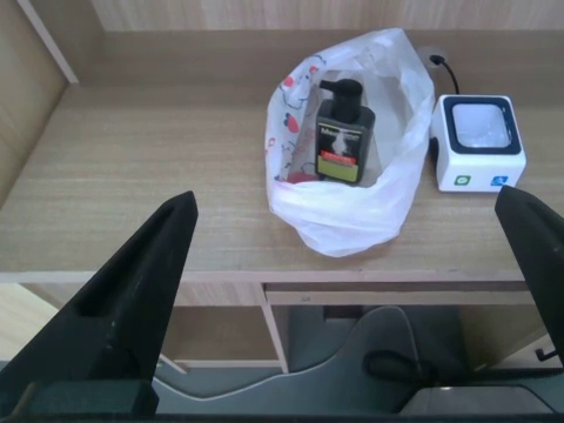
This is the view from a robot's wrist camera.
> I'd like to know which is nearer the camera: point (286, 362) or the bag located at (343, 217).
bag located at (343, 217)
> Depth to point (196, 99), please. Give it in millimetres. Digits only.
586
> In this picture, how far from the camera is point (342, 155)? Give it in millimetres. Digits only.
443
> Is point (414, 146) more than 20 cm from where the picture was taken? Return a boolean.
True
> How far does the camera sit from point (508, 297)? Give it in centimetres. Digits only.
50.8
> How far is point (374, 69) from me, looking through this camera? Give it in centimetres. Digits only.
56.4
